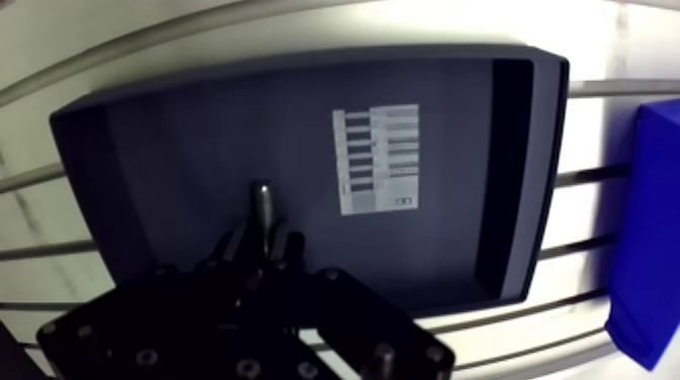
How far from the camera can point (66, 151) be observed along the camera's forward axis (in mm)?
133

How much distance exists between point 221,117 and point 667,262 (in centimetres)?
23.7

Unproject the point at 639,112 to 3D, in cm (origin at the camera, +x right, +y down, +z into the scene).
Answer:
(16.5, -4.8, 15.9)

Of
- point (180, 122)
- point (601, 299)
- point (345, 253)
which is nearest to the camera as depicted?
point (180, 122)

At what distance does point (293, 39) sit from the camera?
0.146 m

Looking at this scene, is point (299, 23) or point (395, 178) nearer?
point (299, 23)

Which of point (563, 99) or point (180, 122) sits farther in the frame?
point (180, 122)

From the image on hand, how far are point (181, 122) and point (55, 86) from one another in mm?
75

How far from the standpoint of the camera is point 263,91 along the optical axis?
0.495 feet

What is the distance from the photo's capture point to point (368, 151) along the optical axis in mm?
164

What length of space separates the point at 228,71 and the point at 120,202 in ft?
0.299

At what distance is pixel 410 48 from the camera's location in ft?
0.439

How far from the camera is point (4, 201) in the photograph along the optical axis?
17.9 centimetres

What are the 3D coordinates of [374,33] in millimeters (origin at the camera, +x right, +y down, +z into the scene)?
(16, -67, 145)

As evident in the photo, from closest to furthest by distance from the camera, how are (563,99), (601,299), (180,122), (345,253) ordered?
(563,99), (180,122), (345,253), (601,299)

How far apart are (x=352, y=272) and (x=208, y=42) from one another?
5.14 inches

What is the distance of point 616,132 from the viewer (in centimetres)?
16.6

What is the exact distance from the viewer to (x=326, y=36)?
0.146 meters

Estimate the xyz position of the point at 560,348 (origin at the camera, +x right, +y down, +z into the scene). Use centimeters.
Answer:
(18.1, 11.9, 25.9)

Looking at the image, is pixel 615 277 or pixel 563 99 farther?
pixel 615 277

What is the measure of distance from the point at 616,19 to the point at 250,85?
0.578 ft

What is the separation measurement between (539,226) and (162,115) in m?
0.175

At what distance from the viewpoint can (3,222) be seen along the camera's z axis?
7.34 inches
